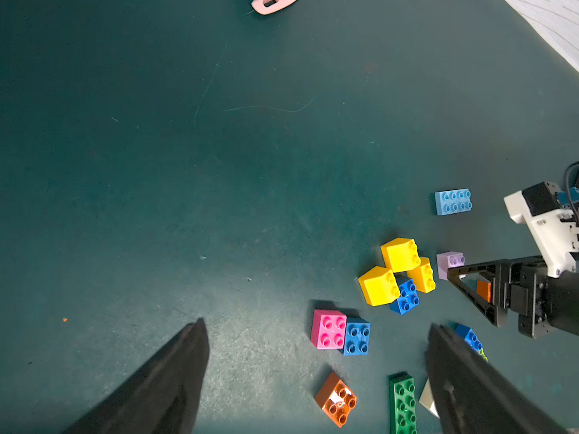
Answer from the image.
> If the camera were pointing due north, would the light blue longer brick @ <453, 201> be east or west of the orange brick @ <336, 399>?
east
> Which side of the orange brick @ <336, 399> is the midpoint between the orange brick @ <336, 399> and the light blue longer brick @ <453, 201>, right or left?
right
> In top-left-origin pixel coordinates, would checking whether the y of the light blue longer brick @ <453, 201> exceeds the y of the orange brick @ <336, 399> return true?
no
